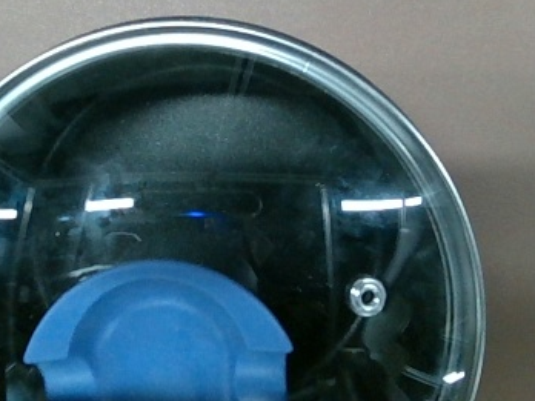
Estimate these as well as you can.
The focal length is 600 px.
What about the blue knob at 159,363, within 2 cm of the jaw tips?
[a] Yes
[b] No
b
